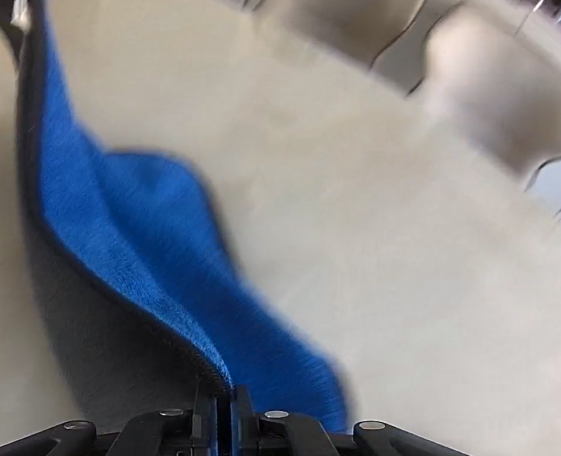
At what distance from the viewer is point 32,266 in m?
0.236

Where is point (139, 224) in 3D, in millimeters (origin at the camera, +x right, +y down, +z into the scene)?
(-87, -3, 262)

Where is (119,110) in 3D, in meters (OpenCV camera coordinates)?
(-0.142, -0.110, 0.368)

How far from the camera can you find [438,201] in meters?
0.435

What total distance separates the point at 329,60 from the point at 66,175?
1.588ft

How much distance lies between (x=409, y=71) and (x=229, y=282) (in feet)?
3.548

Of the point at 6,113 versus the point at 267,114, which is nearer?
the point at 6,113

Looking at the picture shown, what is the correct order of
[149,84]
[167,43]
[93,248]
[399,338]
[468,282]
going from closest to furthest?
[93,248], [399,338], [468,282], [149,84], [167,43]

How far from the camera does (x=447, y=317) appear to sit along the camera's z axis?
0.327 m

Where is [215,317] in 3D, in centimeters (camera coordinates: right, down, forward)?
(-3.6, 5.1, 24.1)

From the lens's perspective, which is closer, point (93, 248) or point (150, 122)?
point (93, 248)

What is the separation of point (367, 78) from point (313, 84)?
11.6 cm

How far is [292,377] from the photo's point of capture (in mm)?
222

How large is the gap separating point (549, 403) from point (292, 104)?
15.40 inches

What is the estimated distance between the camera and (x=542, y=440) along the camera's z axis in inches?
10.94

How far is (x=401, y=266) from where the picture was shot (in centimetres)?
34.6

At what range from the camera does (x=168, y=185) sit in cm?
30.4

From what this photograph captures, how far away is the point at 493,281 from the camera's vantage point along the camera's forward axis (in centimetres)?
38.2

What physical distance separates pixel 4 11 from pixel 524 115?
1.090m

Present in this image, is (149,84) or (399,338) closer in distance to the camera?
(399,338)

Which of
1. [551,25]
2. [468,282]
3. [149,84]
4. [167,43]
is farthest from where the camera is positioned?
[551,25]

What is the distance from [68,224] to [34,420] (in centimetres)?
10.2

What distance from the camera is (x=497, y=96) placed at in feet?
3.199
